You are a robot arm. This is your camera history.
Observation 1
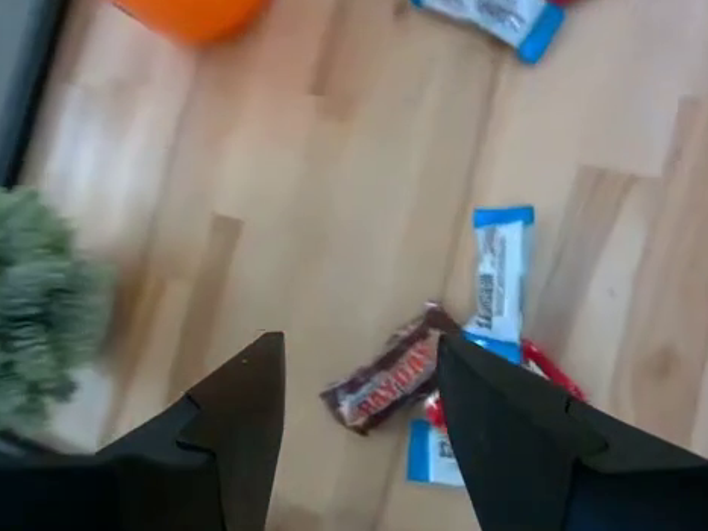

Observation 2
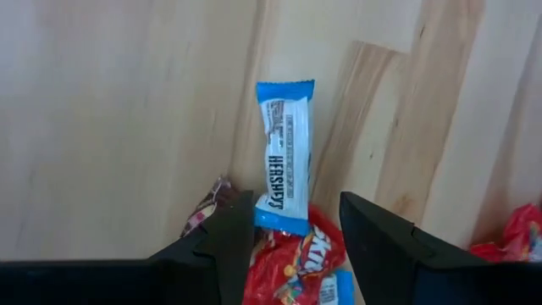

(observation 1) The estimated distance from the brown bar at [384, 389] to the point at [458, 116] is 0.174 m.
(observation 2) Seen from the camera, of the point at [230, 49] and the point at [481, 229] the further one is the point at [481, 229].
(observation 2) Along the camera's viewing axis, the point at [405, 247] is 0.063 m out.
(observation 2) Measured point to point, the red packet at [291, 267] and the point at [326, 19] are 0.148 m apart.
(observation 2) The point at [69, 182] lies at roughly 0.157 m from the camera.
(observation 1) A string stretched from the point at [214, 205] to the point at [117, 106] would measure 0.123 m.
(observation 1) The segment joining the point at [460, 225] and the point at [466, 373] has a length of 0.225 m.
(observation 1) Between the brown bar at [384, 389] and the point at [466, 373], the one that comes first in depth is the point at [466, 373].
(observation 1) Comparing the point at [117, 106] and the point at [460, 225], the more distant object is the point at [117, 106].
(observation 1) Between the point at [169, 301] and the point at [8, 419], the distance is 0.123 m.
